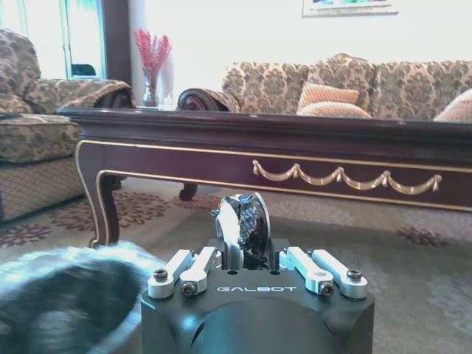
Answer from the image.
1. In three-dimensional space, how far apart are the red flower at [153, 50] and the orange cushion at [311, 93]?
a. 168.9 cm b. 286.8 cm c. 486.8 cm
a. 168.9 cm
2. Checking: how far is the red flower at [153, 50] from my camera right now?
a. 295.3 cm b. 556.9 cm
a. 295.3 cm
